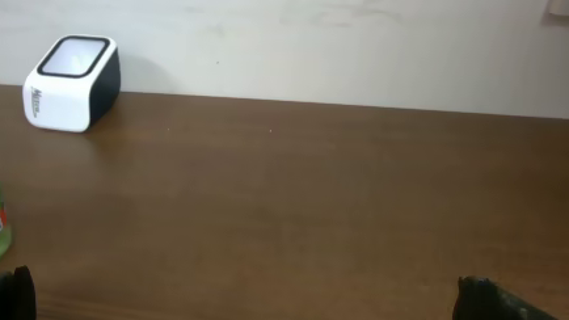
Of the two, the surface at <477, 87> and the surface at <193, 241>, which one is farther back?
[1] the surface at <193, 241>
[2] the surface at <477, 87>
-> 2
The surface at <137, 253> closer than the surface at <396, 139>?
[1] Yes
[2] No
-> 1
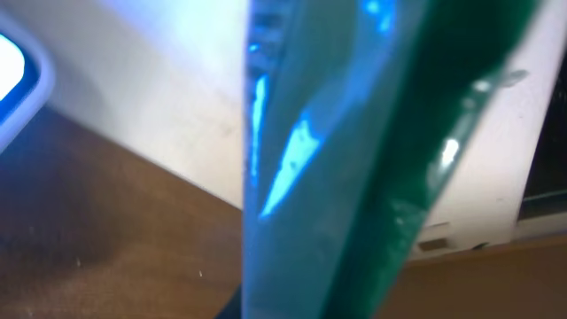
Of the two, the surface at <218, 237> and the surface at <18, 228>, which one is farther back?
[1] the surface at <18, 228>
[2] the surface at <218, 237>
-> 2
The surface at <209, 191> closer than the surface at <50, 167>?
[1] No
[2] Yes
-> 1
